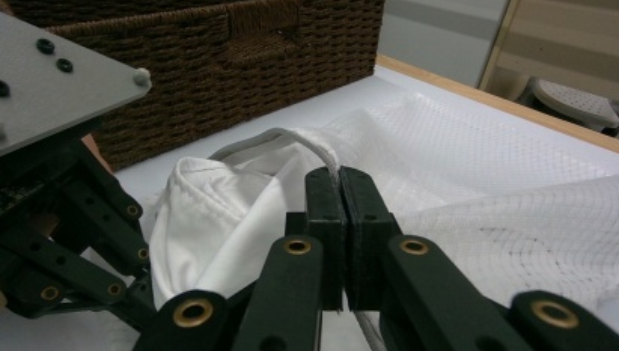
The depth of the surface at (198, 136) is 0.326 m.
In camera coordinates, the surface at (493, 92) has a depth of 1.434 m.
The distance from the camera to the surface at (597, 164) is 0.309 m.
